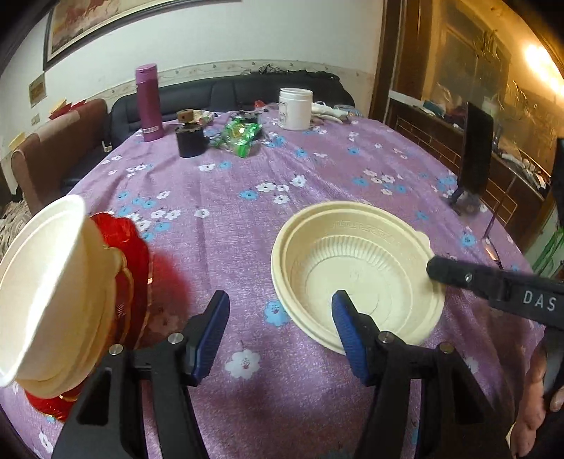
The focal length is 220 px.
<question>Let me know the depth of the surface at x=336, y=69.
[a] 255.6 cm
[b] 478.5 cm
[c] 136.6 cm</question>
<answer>c</answer>
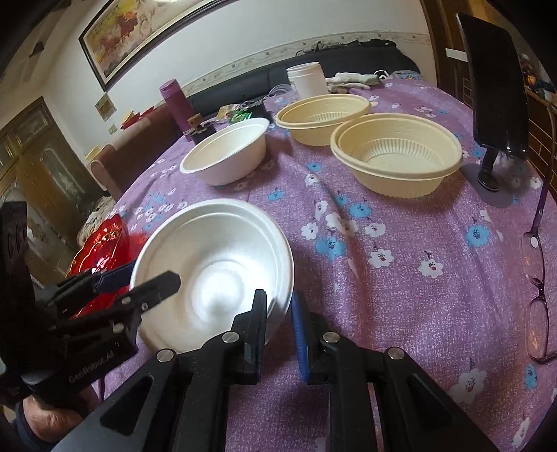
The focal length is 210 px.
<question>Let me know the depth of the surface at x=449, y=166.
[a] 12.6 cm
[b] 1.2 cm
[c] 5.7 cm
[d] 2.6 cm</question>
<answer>a</answer>
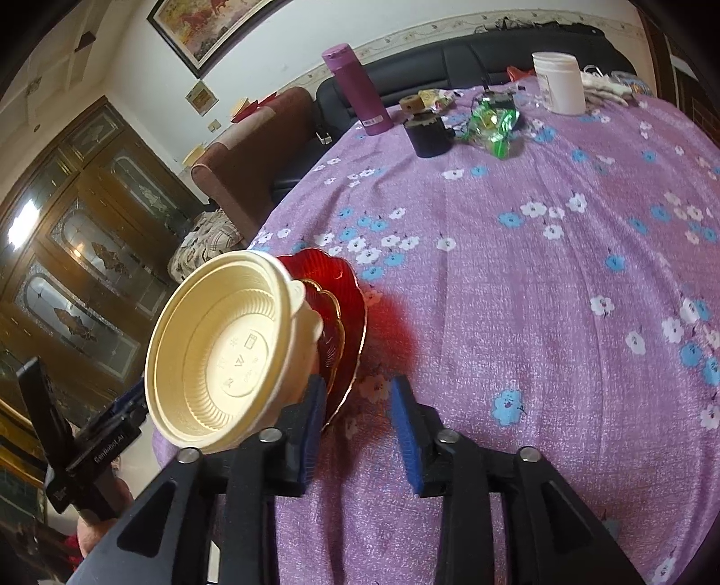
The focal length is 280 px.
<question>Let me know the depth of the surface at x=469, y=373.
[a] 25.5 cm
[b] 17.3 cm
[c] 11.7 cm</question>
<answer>b</answer>
